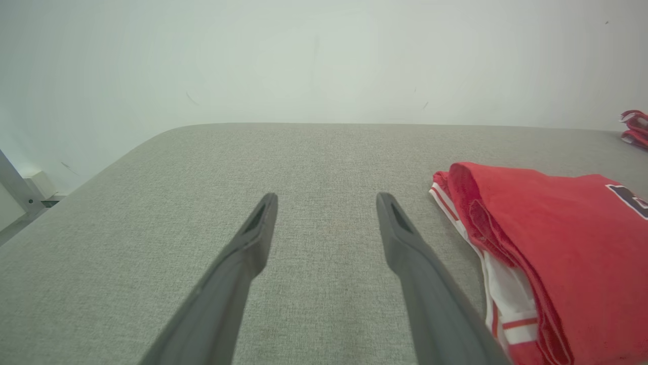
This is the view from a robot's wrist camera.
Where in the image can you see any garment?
(557, 243)

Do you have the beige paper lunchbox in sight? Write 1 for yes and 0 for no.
0

